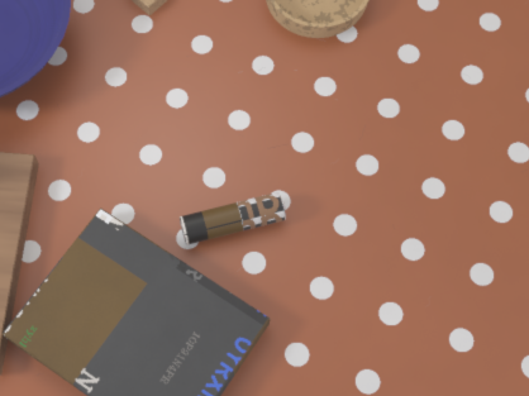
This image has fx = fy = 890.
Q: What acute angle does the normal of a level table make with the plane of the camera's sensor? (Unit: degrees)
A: 68°.
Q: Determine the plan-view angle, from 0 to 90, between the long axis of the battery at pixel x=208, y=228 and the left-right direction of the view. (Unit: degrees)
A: 16°.
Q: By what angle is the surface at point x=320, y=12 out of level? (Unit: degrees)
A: 0°.
